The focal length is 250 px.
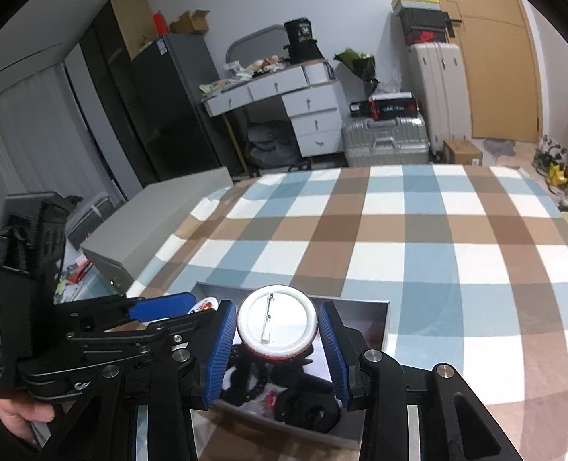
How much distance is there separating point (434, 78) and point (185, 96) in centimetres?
168.7

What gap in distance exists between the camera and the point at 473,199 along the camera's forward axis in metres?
0.29

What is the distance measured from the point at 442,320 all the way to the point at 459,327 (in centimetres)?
1.8

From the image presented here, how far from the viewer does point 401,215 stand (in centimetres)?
31.9

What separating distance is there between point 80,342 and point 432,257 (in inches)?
12.63

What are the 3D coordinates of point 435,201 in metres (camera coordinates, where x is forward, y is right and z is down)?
(0.320, 0.226, -0.046)

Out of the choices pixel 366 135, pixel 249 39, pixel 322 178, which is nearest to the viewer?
pixel 322 178

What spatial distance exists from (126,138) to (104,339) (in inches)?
110.65

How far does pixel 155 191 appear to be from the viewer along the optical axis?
27.15 inches

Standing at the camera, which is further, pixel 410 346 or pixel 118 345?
pixel 410 346

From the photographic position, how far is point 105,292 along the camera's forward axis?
70.1cm

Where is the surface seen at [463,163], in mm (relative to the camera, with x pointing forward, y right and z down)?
(969, 896, -349)

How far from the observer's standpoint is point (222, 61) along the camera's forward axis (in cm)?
177.0

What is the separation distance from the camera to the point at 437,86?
1.00 meters

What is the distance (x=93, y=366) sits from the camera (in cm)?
8.2

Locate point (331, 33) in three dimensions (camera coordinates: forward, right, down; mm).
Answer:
(1378, 354, -1462)

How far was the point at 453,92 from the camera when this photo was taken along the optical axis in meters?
0.98

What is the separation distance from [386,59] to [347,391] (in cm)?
198.7

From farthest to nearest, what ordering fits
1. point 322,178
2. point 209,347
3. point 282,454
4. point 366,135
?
1. point 366,135
2. point 322,178
3. point 282,454
4. point 209,347

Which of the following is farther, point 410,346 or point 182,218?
point 182,218

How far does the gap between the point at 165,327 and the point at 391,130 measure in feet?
4.25

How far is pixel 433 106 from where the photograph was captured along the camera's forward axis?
1.08m

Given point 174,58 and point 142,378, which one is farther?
point 174,58
